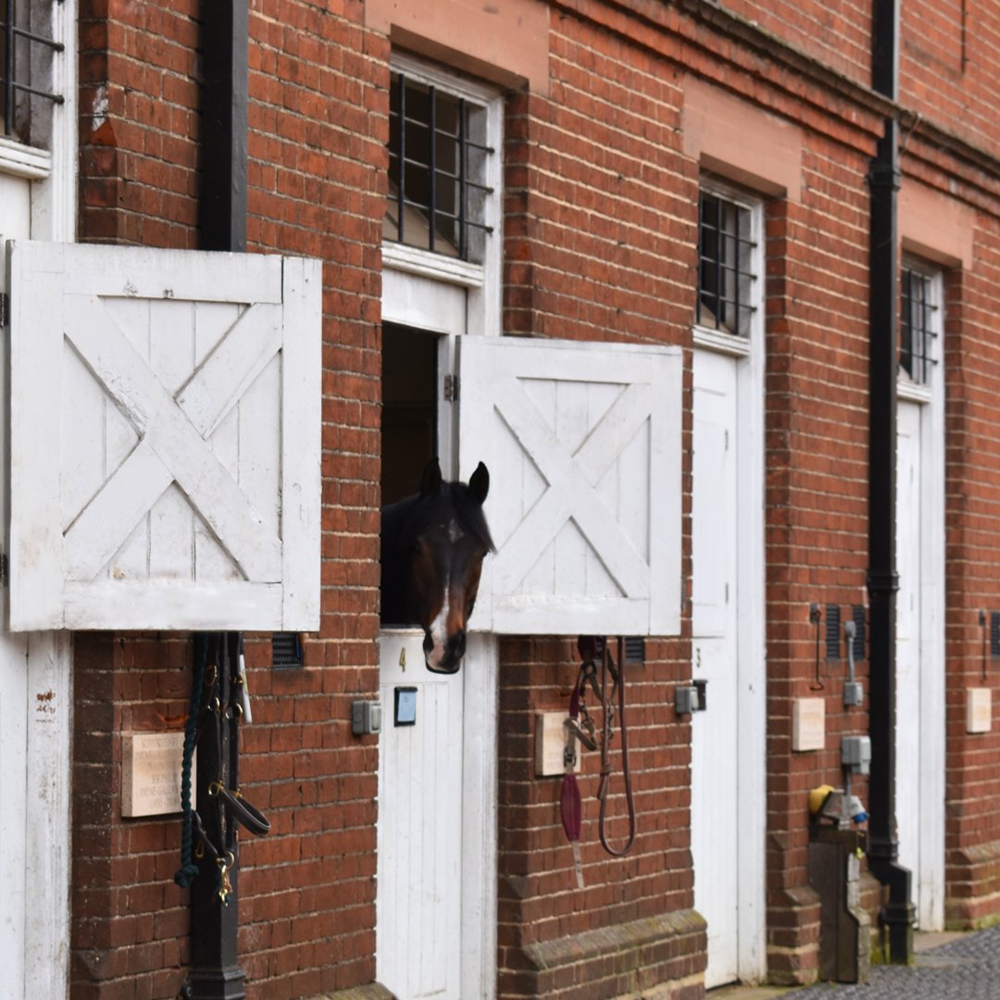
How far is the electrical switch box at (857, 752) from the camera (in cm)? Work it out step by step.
Endpoints: (856, 735), (856, 774)
True size ≈ 20.6 cm
Size in the image = 774 - 735 = 39 px
Focal length ≈ 3700 px
Distance from the camera = focal length · true size / size in the image = 3700 · 20.6 / 39 = 1954.4 cm
